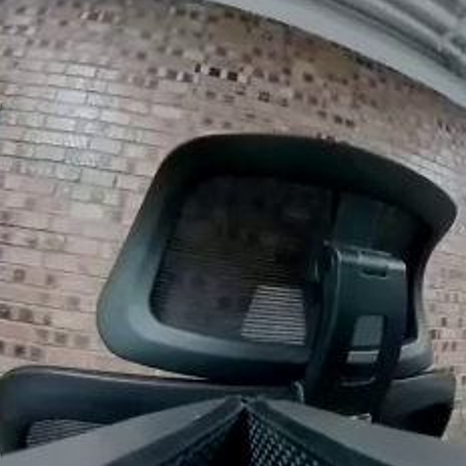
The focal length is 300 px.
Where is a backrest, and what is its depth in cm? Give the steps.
Pixel: (211, 292)
Edge pixels: (256, 382), (297, 138)
Apparent size = sqrt((297 - 256)^2 + (382 - 138)^2) = 247 px
Real size: about 17.0 cm
Distance from the camera = focal length * real size / apparent size = 300 * 17.0 / 247 = 20.6 cm
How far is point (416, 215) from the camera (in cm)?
23.4
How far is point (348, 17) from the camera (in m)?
1.340
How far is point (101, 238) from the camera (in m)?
0.924
